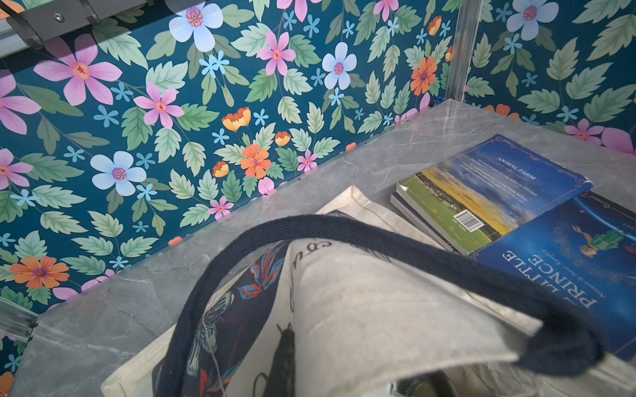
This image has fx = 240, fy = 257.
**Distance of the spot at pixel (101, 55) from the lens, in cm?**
Measured from the camera, the spot at pixel (101, 55) is 34.5 centimetres away.

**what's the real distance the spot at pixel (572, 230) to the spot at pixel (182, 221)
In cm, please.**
As the crow flies, the spot at pixel (572, 230) to the spot at pixel (182, 221) is 66.9 centimetres.

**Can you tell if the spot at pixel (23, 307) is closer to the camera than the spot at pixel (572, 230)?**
Nope.

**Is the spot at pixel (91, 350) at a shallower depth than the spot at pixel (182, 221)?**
Yep.

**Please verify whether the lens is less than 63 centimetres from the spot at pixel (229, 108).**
Yep.

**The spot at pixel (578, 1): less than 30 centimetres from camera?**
Nope.

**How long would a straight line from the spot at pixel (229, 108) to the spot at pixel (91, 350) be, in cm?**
The actual distance between the spot at pixel (229, 108) and the spot at pixel (91, 350) is close to 47.8 centimetres.

